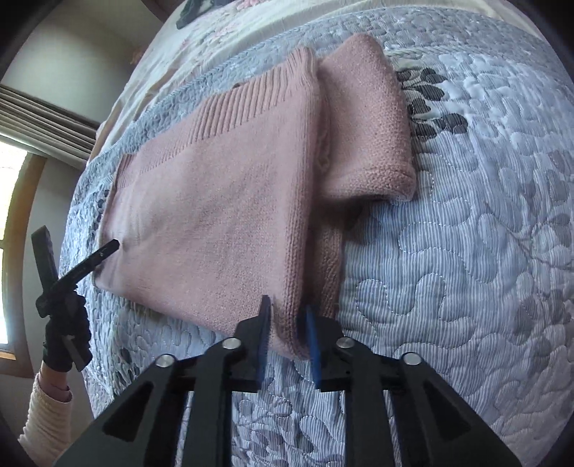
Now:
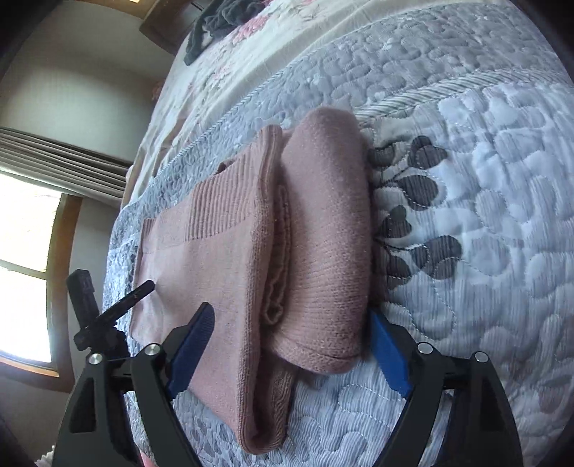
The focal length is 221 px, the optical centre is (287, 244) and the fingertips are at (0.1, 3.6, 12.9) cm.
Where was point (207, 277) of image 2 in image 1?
[222, 163]
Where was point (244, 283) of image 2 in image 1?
[291, 137]
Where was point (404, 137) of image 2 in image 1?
[416, 68]
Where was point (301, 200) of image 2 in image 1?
[343, 86]
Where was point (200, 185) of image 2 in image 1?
[212, 98]
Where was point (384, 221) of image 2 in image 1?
[408, 106]
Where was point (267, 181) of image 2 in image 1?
[312, 72]
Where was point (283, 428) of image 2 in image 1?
[334, 307]
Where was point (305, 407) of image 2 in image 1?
[361, 267]
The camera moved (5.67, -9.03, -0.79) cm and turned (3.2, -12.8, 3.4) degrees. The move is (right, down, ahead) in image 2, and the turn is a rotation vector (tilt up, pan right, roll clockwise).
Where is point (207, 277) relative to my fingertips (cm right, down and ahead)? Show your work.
Match in image 1: (222, 163)
Lens distortion: small
Corrected for the turn = (222, 163) rotated by (-3.2, 12.8, -3.4) degrees = (270, 182)
Shift in y = 182 − 277 = -95 px
Pixels from centre = 182 − 244 = -62 px
Depth = (focal length × move down − pixels from centre × move ahead) / shift = (221 × (-9.03) − (-62) × (-0.79)) / (-95) = (-1995.63 − 48.98) / (-95) = -2044.61 / (-95) = 21.5 cm
Right of the camera ≈ -8.3 cm
Down from the camera ≈ 3.4 cm
Offset = (right, down, depth) − fingertips = (-8.3, 3.4, 21.5) − (0.1, 3.6, 12.9) = (-8.4, -0.2, 8.6) cm
Would closing now pinch that exact spot? no
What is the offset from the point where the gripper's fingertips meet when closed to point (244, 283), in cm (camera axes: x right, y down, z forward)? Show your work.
Match in image 1: (291, 137)
Lens distortion: too large to triangulate
Depth ≈ 14.0 cm
Right of the camera = (x − centre x) × depth / focal length = (244 − 287) × 14.0 / 221 = -2.7 cm
Down from the camera = (y − centre y) × depth / focal length = (283 − 244) × 14.0 / 221 = 2.5 cm
Offset = (right, down, depth) − fingertips = (-2.7, 2.5, 14.0) − (0.1, 3.6, 12.9) = (-2.8, -1.1, 1.1) cm
Would closing now pinch that exact spot? maybe
